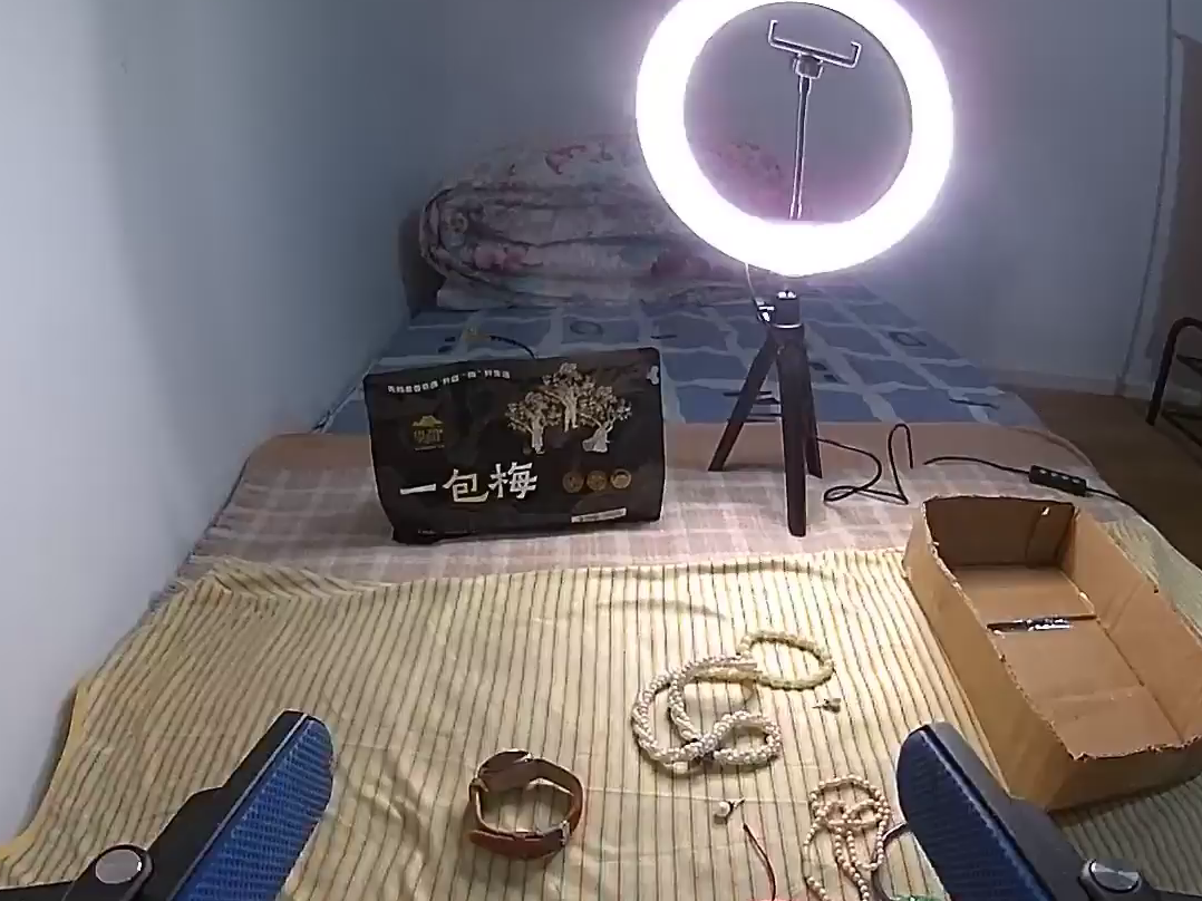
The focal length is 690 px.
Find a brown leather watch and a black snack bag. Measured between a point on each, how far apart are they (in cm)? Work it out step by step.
Brown leather watch: at (523, 805), depth ≈ 34.6 cm
Black snack bag: at (517, 443), depth ≈ 54.4 cm
Gap across the image ≈ 21.8 cm
Depth gap = 54.4 − 34.6 = 19.8 cm
Distance = √(gap across the image² + depth gap²) = √(21.8² + 19.8²) = 29.4 cm
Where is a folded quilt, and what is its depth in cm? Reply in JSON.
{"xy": [540, 232], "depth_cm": 119.6}
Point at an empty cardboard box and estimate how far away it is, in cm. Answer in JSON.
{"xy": [1068, 647], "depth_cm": 42.2}
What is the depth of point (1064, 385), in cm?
188.2
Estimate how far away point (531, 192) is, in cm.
114.7
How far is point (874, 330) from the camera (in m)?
1.203
